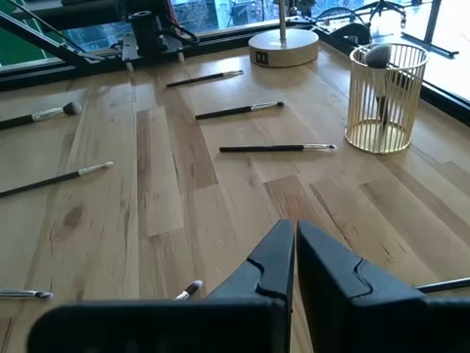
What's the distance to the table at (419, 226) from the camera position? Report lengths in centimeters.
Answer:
28.0 centimeters
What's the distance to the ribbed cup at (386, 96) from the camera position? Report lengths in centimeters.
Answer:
33.6 centimeters
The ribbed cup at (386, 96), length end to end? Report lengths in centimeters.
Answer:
11.6 centimeters
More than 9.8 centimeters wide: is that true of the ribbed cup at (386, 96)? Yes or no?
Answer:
no
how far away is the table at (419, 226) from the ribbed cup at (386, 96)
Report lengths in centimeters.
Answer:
14.1 centimeters
